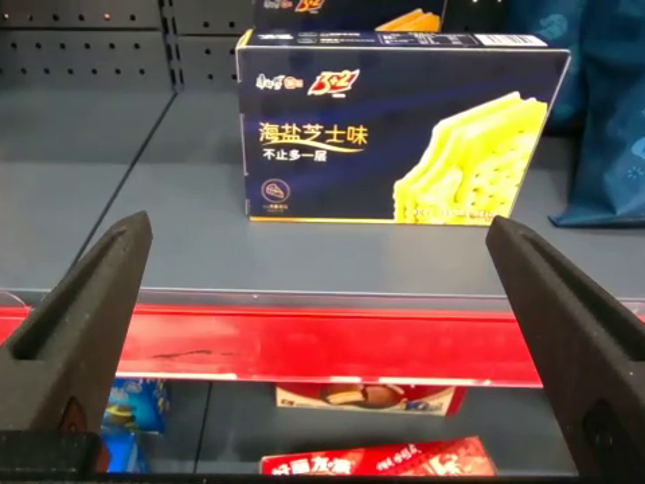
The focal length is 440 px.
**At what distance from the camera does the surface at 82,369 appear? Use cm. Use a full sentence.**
Measured from the camera, the surface at 82,369 is 7.8cm away.

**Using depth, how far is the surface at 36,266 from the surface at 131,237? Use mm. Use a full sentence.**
The real-world distance between the surface at 36,266 and the surface at 131,237 is approximately 176mm.

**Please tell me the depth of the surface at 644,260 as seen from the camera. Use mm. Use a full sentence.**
Seen from the camera, the surface at 644,260 lies at a depth of 261mm.

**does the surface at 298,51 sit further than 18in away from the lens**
no

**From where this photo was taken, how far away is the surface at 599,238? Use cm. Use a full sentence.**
In camera coordinates, the surface at 599,238 has a depth of 27.7cm.

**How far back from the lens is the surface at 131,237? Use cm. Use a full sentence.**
The range from the camera to the surface at 131,237 is 10.6cm.

